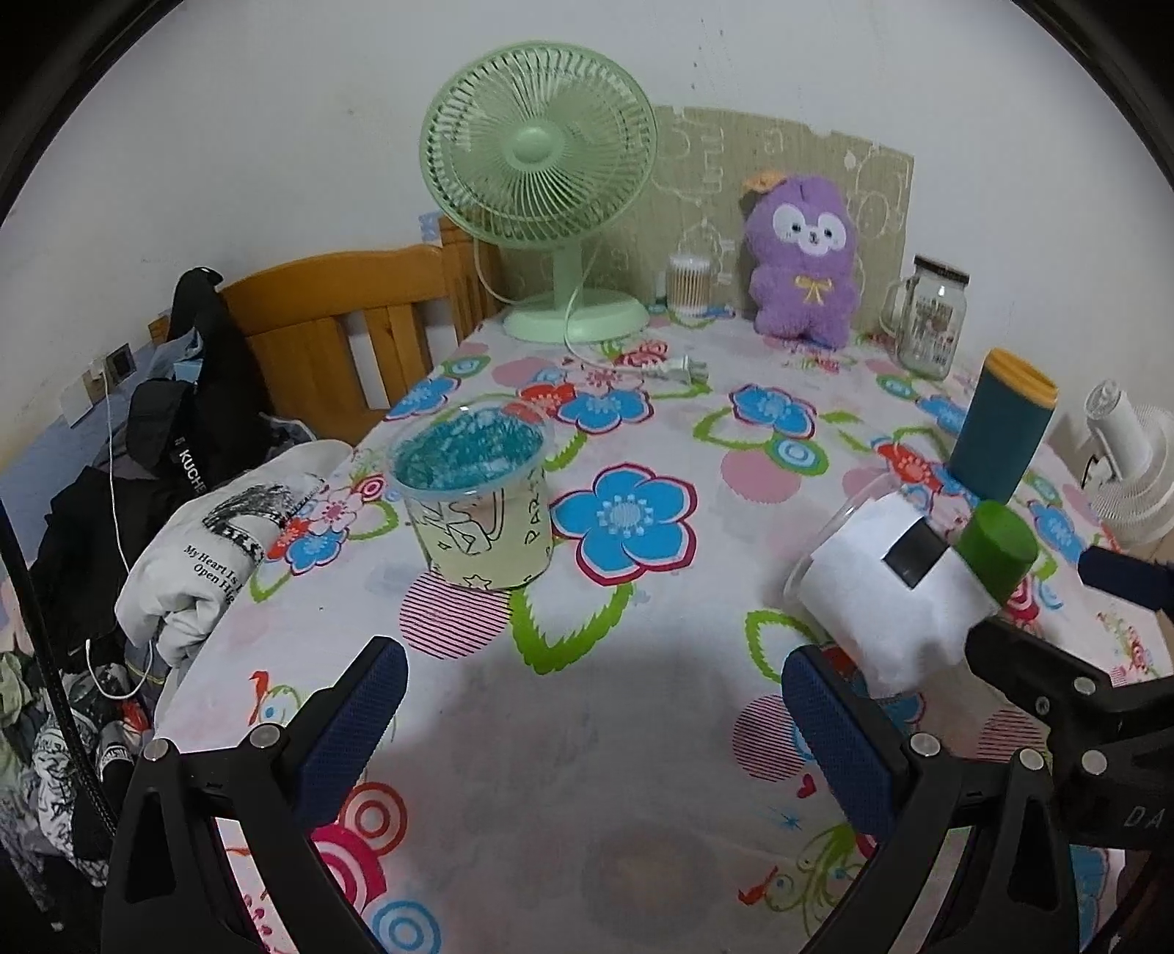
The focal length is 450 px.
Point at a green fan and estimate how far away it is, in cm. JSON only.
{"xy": [540, 140], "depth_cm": 28.2}
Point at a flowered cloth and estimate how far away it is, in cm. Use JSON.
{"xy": [593, 763], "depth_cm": 15.3}
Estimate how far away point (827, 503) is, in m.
0.26
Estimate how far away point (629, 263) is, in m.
0.54
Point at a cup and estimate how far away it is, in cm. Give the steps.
Position in the image: (467, 468)
Opposite edges: (468, 405), (471, 588)
Apparent size = sqrt((471 - 468)^2 + (588 - 405)^2) = 183 px
Actual size: about 9.0 cm
Distance = focal length * actual size / apparent size = 450 * 9.0 / 183 = 22.1 cm
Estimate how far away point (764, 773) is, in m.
0.14
